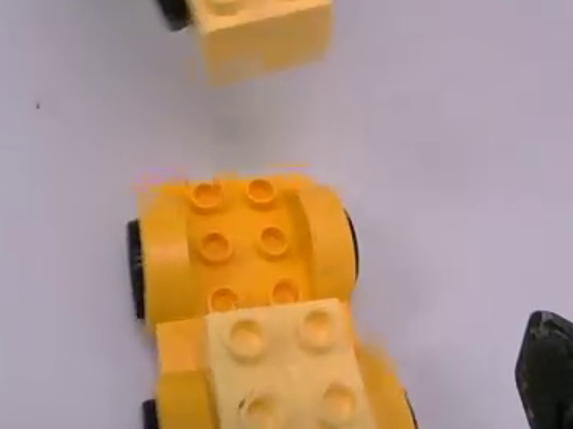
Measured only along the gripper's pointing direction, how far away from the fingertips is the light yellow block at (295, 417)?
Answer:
0.017 m.
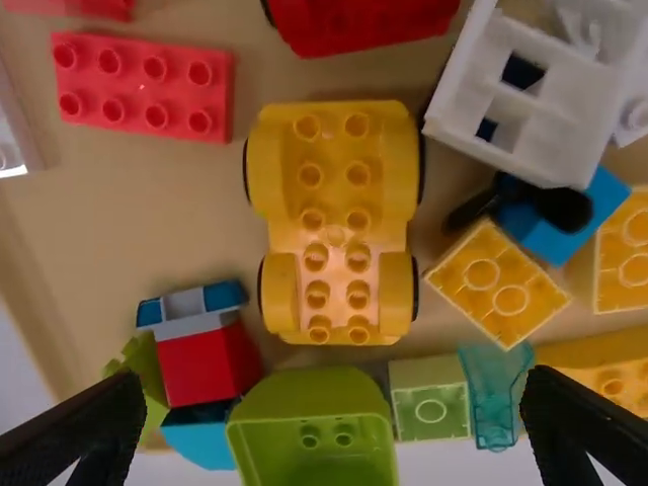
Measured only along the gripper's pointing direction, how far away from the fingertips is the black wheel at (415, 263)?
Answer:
0.065 m.
